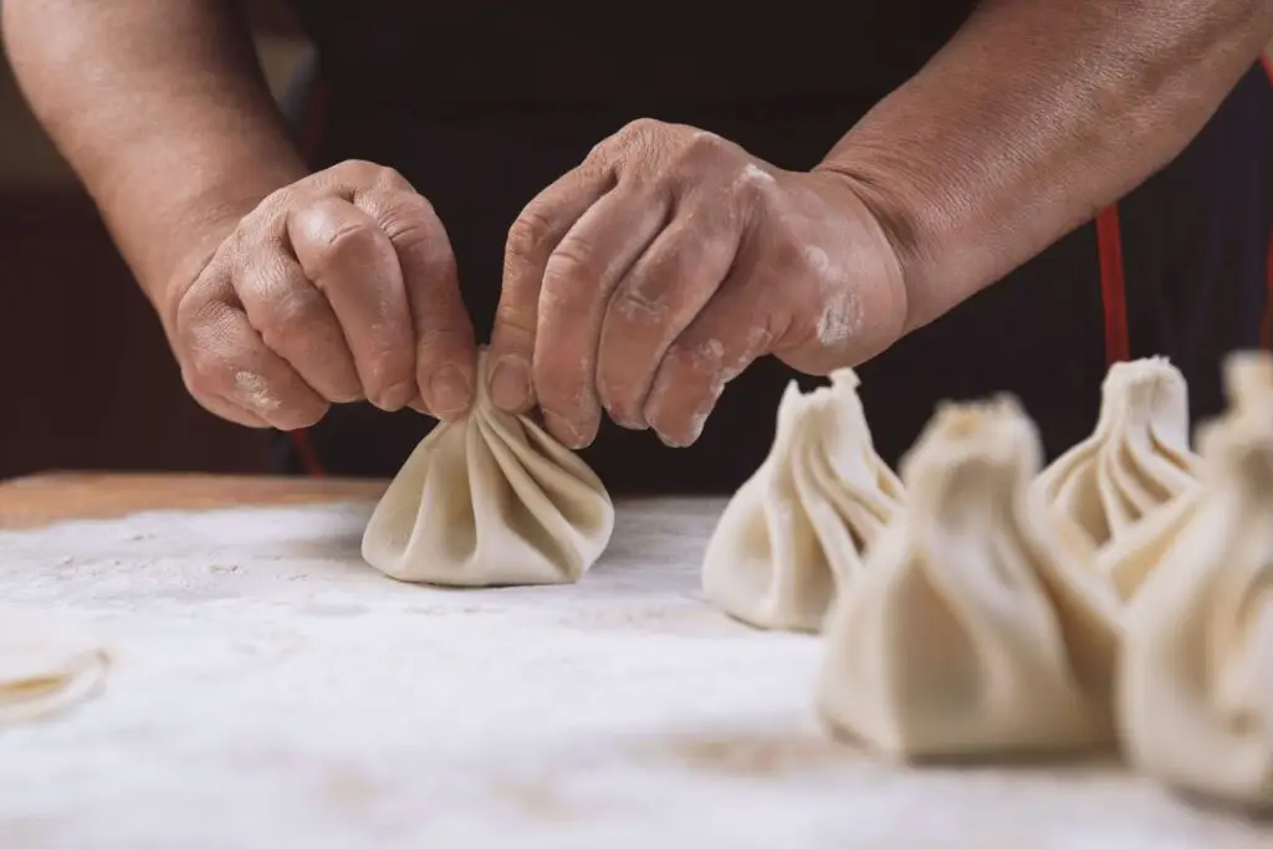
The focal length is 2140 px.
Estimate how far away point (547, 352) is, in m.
0.636
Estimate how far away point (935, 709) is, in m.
0.481
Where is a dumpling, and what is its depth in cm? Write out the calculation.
Location: (970, 608)
Opposite edges: (965, 756), (986, 403)
Size in pixels = √((986 − 965)² + (756 − 403)²) = 354 px
True size ≈ 8.0 cm
Distance = focal length × true size / size in pixels = 2140 × 8.0 / 354 = 48.4 cm
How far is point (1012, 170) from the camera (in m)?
0.715
